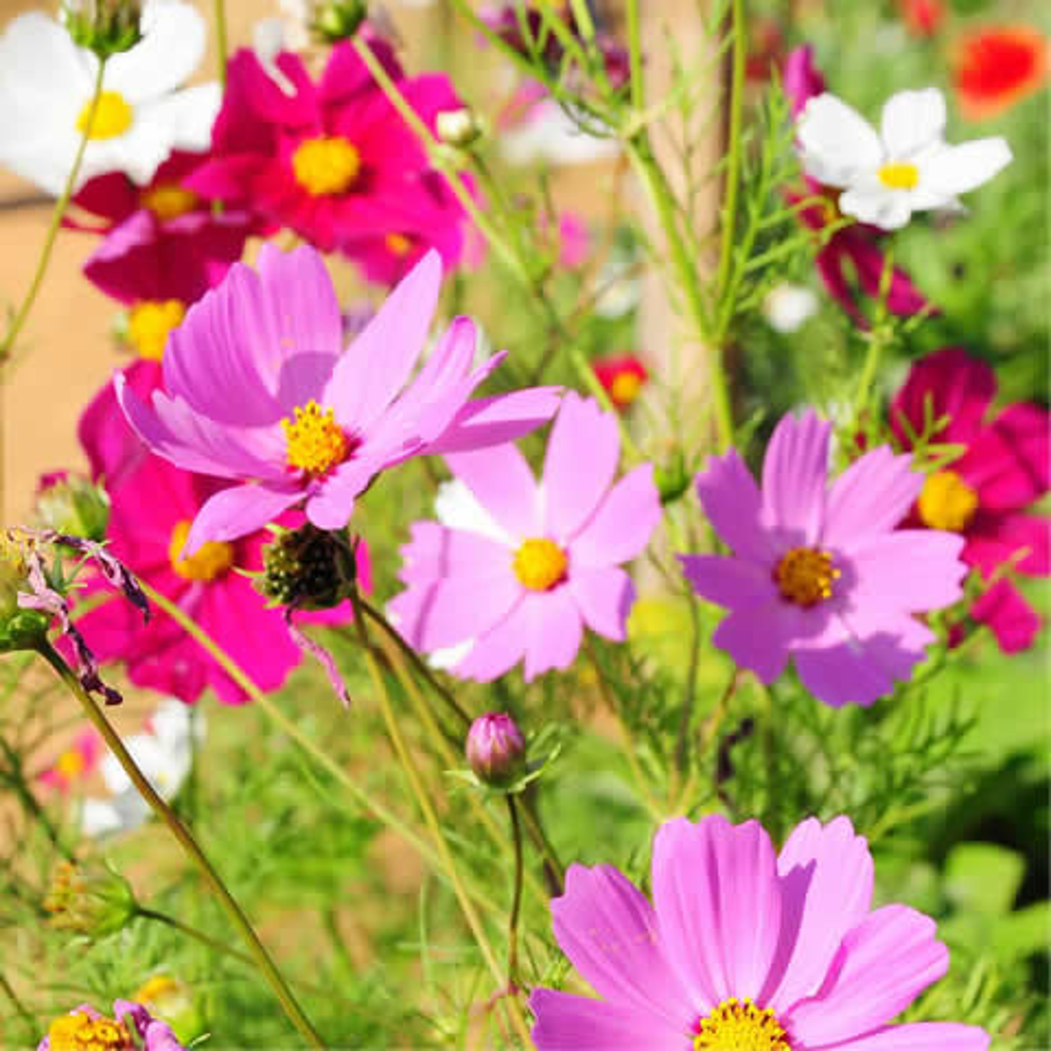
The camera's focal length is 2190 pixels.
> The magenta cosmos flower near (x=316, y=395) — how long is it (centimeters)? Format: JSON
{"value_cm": 8.6}
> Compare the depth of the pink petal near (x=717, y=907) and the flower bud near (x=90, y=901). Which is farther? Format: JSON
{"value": "flower bud"}
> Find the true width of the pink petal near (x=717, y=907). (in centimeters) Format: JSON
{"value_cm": 2.2}
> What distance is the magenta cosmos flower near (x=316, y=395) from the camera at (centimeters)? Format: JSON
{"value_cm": 45.8}
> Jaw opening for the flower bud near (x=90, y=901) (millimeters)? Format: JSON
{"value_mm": 15}
